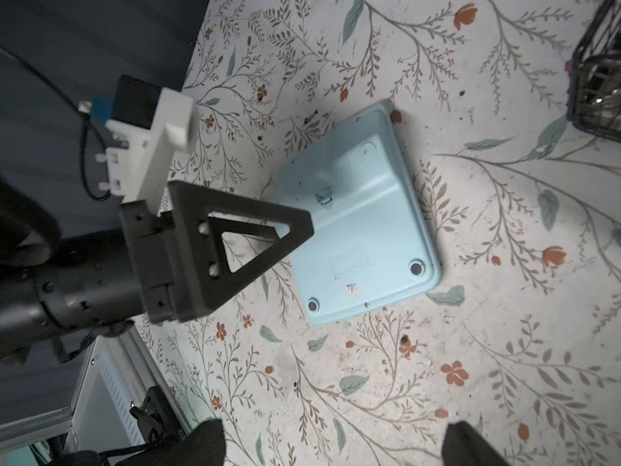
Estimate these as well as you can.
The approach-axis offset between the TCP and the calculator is 16 centimeters.
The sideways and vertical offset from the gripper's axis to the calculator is 2 centimeters right and 1 centimeter up.
